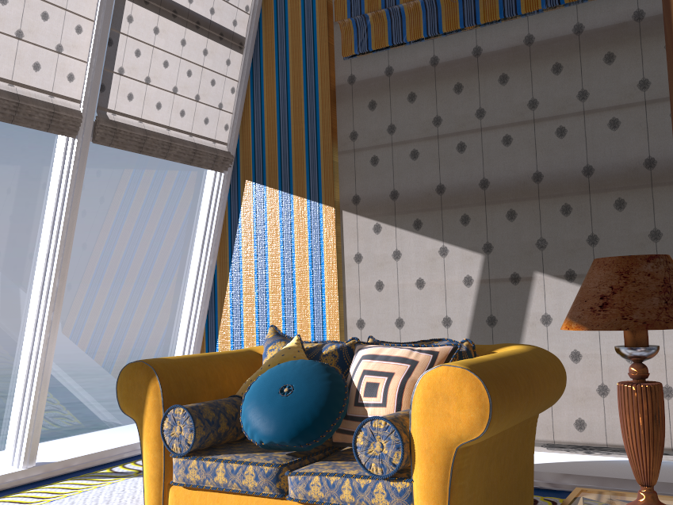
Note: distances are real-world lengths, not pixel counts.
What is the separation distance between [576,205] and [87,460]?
3.68 meters

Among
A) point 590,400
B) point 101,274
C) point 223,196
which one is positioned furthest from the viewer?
point 101,274

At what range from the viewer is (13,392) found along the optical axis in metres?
26.0

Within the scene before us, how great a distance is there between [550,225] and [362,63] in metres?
1.84

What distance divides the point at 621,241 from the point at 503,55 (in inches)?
56.7

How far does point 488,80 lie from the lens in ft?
15.3

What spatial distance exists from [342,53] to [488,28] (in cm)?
109

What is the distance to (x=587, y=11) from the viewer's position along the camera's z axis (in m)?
4.36

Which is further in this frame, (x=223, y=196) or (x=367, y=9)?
(x=223, y=196)

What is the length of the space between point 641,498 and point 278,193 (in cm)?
380

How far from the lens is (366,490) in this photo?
101 inches

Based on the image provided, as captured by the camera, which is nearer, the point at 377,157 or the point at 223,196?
the point at 377,157

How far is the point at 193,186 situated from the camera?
102 ft

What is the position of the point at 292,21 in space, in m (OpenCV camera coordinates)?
(-0.35, -1.81, 5.47)

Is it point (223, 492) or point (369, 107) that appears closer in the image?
point (223, 492)

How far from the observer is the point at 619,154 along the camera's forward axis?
422 centimetres

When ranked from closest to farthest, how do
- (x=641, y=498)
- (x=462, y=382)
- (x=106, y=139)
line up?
(x=641, y=498) < (x=462, y=382) < (x=106, y=139)

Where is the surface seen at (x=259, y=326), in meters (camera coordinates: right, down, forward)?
(-0.60, 0.57, 5.47)

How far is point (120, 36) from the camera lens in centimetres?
456

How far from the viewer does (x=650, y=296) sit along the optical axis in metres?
2.00

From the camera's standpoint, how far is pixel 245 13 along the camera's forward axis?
552cm

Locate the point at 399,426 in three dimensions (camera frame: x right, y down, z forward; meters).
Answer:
(0.23, 0.62, 2.52)

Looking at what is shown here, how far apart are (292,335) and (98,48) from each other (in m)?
2.41
